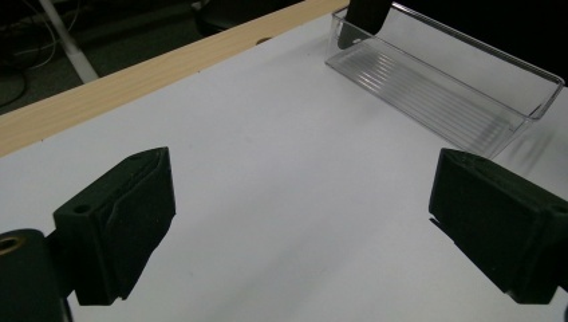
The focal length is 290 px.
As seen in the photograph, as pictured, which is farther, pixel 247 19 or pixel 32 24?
pixel 32 24

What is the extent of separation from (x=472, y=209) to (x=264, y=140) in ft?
0.890

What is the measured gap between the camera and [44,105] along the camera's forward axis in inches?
14.85

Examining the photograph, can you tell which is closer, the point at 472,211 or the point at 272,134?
the point at 472,211

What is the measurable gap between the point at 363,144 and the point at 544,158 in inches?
8.64

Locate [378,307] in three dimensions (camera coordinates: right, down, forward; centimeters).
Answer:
(7.7, 11.9, 23.5)

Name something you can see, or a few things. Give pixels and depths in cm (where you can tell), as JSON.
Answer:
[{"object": "tray", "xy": [434, 86], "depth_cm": 32.8}, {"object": "case", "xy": [365, 14]}]

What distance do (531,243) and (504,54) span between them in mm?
389

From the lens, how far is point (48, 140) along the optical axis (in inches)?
12.52

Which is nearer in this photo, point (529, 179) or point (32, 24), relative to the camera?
point (529, 179)

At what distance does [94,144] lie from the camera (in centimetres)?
31.8

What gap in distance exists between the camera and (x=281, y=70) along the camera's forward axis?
0.416 meters

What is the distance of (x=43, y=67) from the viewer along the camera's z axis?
4.468ft

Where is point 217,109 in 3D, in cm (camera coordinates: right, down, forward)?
(-8.2, -6.4, 36.1)

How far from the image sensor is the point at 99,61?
1.436 metres

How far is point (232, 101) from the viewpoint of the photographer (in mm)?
371

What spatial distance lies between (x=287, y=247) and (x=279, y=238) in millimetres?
11

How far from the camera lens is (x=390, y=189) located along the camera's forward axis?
1.000 feet
